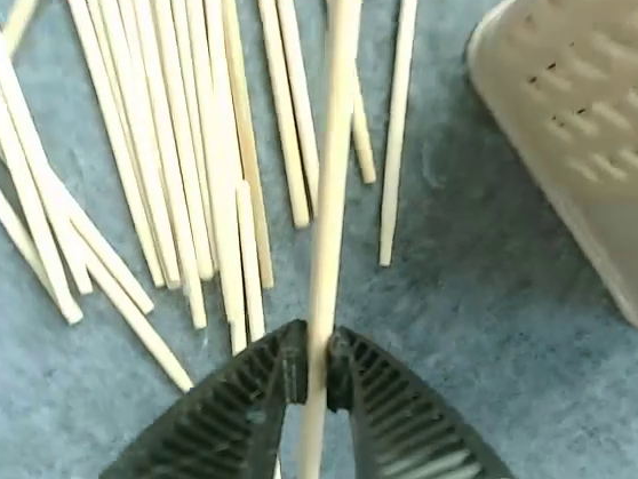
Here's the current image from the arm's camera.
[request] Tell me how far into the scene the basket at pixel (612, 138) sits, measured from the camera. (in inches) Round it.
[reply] About 6 inches.
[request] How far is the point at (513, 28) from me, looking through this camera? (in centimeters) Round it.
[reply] About 15 centimeters.
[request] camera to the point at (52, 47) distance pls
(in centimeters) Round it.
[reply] About 19 centimeters.
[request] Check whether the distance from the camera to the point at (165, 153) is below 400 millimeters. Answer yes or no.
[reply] Yes.
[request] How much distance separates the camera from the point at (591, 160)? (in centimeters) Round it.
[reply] About 16 centimeters.
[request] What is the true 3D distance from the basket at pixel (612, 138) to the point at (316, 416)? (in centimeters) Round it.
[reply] About 11 centimeters.
